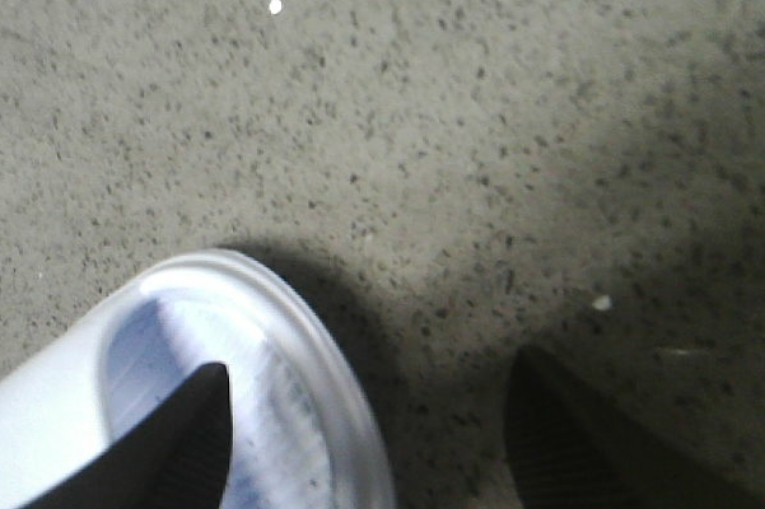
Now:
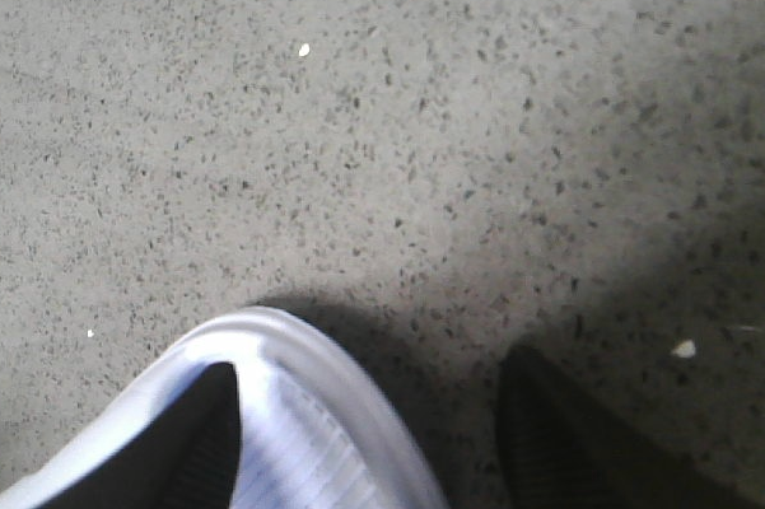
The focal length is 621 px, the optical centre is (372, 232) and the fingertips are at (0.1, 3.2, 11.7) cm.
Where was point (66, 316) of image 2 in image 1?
[17, 257]
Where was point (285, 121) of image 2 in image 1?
[252, 75]
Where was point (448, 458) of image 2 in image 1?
[384, 400]
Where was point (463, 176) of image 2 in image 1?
[418, 137]
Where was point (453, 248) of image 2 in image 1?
[403, 205]
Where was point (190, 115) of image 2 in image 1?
[157, 63]
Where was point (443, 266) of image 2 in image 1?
[393, 221]
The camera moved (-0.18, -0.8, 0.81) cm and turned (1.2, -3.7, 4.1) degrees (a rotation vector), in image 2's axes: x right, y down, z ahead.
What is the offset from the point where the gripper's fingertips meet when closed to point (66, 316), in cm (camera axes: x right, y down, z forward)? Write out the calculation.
In image 1: (17, 257)
Lens distortion: small
With the camera's turn undone = (17, 257) rotated by (-1.2, 3.7, -4.1) degrees = (71, 292)
Disparity in y = 292 - 316 = -24 px
Pixels from centre = 292 - 232 = 60 px
Depth = (focal length × move down - pixels from centre × move ahead) / disparity = (621 × (-0.8) - 60 × 0.81) / (-24) = (-496.8 - 48.6) / (-24) = -545.4 / (-24) = 22.7 cm
Right of the camera ≈ -11.1 cm
Down from the camera ≈ 3.0 cm
From the fingertips = (right, down, depth) - fingertips = (-11.1, 3.0, 22.7) - (0.1, 3.2, 11.7) = (-11.2, -0.2, 11.0) cm
Would the fingertips close on that exact spot? no
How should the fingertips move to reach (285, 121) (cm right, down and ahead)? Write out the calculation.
In image 1: (252, 75)
Lens distortion: small
With the camera's turn undone = (252, 75) rotated by (-1.2, 3.7, -4.1) degrees = (283, 98)
Disparity in y = 98 - 121 = -23 px
Pixels from centre = 98 - 232 = -134 px
Depth = (focal length × move down - pixels from centre × move ahead) / disparity = (621 × (-0.8) - (-134) × 0.81) / (-23) = (-496.8 - (-108.54)) / (-23) = -388.26 / (-23) = 16.9 cm
Right of the camera = (x - centre x) × depth / focal length = (285 - 372) × 16.9 / 621 = -2.4 cm
Down from the camera = (y - centre y) × depth / focal length = (121 - 232) × 16.9 / 621 = -3.0 cm
From the fingertips = (right, down, depth) - fingertips = (-2.4, -3.0, 16.9) - (0.1, 3.2, 11.7) = (-2.5, -6.2, 5.2) cm
Would the fingertips close on that exact spot? no
